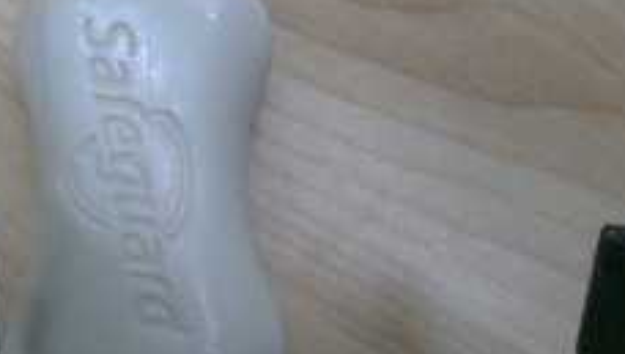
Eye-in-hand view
Operator: Can you tell if point (305, 292) is closer to the camera than the white soap bar located at (143, 204)?
Robot: No.
Operator: Need to know the nearer one: point (256, 308) or point (505, 330). Answer in a sentence.
Robot: Between point (256, 308) and point (505, 330), the one more in the foreground is point (256, 308).
Operator: is the camera less than 5 cm away from point (163, 209)
Robot: No.
Operator: Depth reading at point (368, 297)? Tell me briefly.
Robot: The photo places point (368, 297) at a depth of 13.2 cm.
Operator: Tell me the distance from the viewpoint to point (308, 42). Tell me briefly.
Robot: The camera's distance to point (308, 42) comes out to 14.2 cm.
Operator: What's the depth of point (105, 61) in this frame? Answer in a sentence.
Robot: In this image, the depth of point (105, 61) is roughly 10.2 cm.
